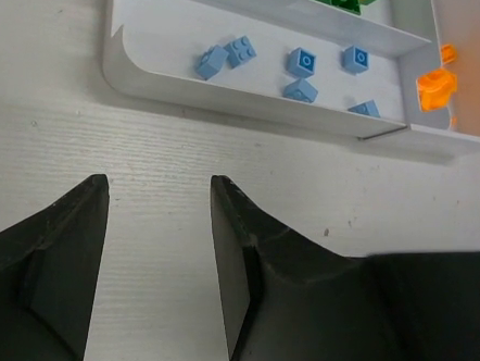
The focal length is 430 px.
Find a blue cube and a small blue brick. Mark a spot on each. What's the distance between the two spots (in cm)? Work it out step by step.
Blue cube: at (301, 61), depth ≈ 30.1 cm
Small blue brick: at (301, 90), depth ≈ 28.4 cm
Offset in the image plane ≈ 2.3 cm
Depth offset = 30.1 − 28.4 = 1.7 cm
Total distance = √(offset in the image plane² + depth offset²) = √(2.3² + 1.7²) = 2.9 cm
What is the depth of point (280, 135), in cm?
29.2
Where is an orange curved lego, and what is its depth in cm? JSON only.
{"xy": [438, 85], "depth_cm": 36.2}
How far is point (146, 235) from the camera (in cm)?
23.2
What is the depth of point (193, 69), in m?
0.27
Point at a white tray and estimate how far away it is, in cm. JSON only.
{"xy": [177, 5], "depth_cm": 27.4}
